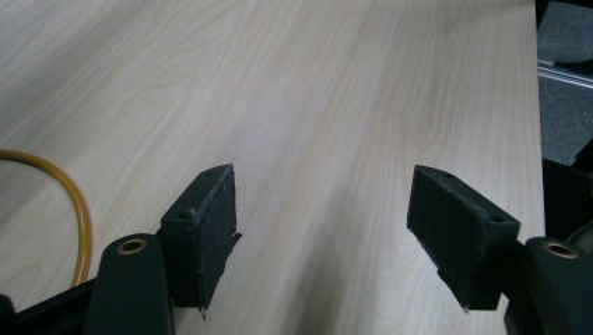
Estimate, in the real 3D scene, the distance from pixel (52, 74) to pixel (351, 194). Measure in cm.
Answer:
22.4cm.
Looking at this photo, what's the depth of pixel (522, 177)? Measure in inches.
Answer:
6.9in.
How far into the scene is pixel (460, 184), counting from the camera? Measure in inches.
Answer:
3.4in.
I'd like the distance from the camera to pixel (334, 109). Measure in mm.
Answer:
198mm.
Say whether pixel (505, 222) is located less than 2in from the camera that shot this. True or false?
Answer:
False.
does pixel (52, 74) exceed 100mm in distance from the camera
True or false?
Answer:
True.
